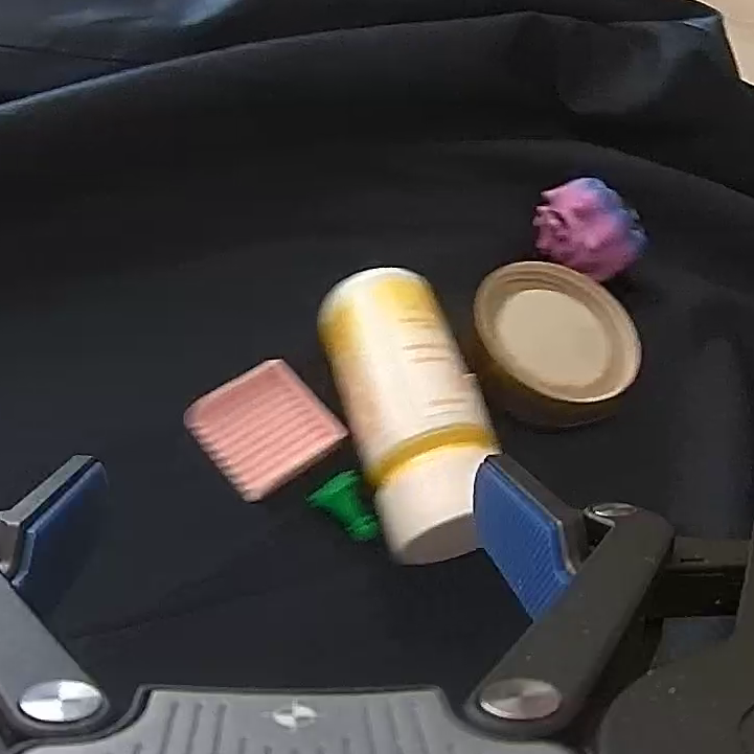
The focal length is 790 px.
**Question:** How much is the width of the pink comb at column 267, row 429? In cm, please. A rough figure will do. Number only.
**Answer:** 5

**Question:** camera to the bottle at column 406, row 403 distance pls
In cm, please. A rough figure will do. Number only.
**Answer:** 26

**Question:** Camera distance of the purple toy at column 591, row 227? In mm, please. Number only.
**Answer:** 343

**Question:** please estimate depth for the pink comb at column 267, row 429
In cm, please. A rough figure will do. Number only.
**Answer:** 29

